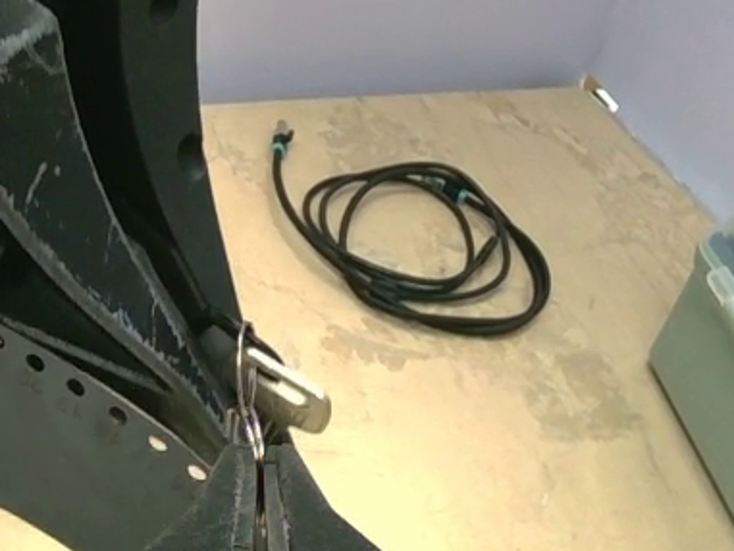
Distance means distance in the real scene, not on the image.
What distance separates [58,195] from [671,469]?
511mm

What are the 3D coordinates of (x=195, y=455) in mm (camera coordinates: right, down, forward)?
(-35, 36, 165)

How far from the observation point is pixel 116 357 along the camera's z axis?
0.169 meters

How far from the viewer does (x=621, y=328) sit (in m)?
0.653

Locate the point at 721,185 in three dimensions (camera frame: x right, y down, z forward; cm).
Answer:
(32.6, -8.3, 81.9)

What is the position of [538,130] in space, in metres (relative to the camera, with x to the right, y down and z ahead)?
(0.162, -0.140, 0.832)

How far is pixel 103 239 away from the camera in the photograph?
15.1cm

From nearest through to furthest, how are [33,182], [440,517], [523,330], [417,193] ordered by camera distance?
[33,182] < [440,517] < [523,330] < [417,193]

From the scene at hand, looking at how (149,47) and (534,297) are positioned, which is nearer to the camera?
(149,47)

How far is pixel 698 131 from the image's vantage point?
834 mm

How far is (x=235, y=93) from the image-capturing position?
766 millimetres

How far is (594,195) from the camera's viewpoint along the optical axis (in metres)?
0.773

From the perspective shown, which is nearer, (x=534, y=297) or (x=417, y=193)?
(x=534, y=297)

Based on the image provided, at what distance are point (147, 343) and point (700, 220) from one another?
2.348ft

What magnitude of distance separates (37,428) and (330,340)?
1.328ft

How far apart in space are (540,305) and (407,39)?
0.316 m

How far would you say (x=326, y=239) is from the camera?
0.619 metres

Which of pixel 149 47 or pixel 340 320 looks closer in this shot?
pixel 149 47

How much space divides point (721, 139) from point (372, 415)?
0.481m

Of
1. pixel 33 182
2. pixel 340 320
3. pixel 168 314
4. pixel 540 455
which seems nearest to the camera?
pixel 33 182

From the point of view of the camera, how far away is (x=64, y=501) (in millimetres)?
170

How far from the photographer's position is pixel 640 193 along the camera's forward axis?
796 mm
